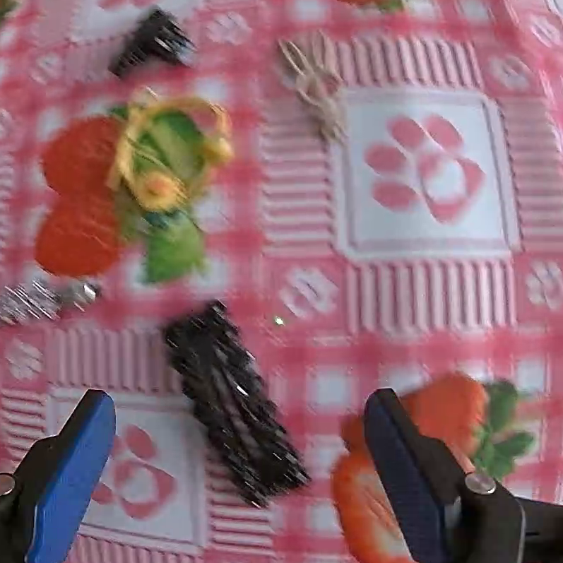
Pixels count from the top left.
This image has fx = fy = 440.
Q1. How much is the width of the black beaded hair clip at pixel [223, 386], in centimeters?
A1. roughly 2.7 centimeters

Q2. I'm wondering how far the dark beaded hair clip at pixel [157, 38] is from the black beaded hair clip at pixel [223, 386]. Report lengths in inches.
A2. Close to 5.9 inches.

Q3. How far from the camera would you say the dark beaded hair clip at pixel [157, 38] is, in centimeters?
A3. That's 16.7 centimeters.

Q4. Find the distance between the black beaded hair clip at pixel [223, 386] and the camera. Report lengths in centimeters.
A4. Maybe 15.6 centimeters.

